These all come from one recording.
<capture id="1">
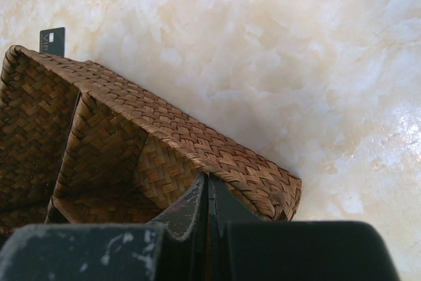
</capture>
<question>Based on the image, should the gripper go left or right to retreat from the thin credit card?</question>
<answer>right</answer>
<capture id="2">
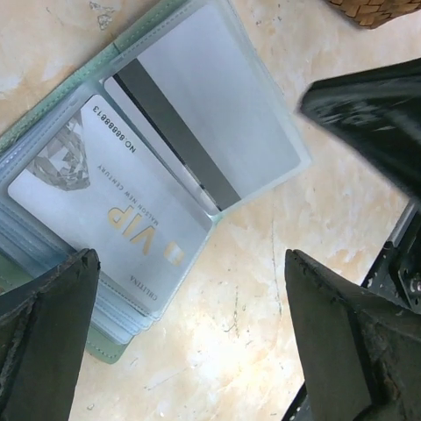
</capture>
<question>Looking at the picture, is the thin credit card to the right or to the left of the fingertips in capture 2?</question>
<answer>left</answer>
